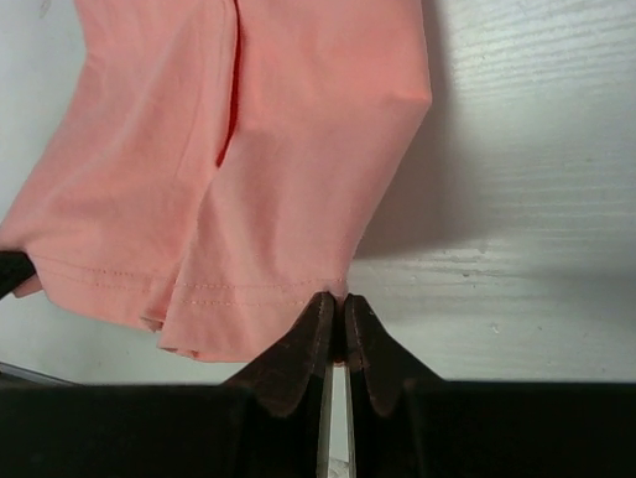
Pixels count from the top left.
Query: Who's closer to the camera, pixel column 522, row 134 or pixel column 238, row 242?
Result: pixel column 522, row 134
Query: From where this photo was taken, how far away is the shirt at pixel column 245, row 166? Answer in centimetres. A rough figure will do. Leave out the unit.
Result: 22
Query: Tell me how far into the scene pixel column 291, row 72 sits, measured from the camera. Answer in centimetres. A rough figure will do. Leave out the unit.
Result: 21
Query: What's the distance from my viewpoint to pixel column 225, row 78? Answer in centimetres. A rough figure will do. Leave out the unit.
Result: 23
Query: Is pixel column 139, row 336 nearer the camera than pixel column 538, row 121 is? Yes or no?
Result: No.
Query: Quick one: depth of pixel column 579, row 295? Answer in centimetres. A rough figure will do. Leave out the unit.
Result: 17
